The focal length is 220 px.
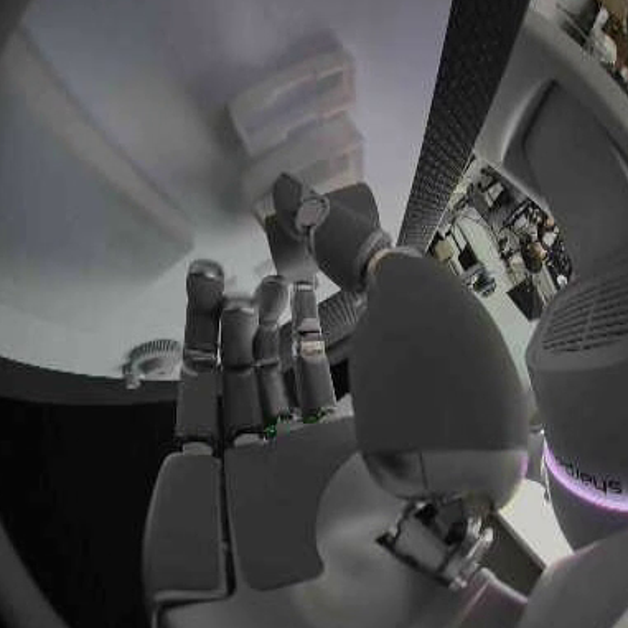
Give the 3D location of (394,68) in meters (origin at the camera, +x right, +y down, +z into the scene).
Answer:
(0.041, -0.104, 0.082)

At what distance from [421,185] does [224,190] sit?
191mm

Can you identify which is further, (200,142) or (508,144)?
(508,144)

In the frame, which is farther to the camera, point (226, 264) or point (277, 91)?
point (226, 264)

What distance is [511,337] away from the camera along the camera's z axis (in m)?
2.265

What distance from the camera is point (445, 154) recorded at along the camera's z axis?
0.544 ft

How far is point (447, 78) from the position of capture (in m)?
0.096

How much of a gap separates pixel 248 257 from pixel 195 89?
0.363 feet

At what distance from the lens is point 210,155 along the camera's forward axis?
8.9 cm

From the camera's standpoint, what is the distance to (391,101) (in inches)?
3.94

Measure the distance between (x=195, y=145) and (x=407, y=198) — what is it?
193mm

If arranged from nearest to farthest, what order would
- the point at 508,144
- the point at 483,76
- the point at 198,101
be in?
the point at 198,101 → the point at 483,76 → the point at 508,144

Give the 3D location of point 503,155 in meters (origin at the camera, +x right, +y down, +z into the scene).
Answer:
(0.275, -0.182, 0.211)

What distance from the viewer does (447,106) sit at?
4.59 inches

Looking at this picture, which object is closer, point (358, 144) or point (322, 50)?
point (322, 50)

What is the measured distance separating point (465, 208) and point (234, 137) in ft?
10.494

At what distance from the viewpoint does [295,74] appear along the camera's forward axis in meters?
0.072

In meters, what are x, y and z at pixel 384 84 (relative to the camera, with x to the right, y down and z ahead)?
(0.037, -0.100, 0.090)

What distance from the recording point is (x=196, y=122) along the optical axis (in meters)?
0.074

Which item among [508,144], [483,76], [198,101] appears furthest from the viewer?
[508,144]

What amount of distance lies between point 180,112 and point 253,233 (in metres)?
0.085

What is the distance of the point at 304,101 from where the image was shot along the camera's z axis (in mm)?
81
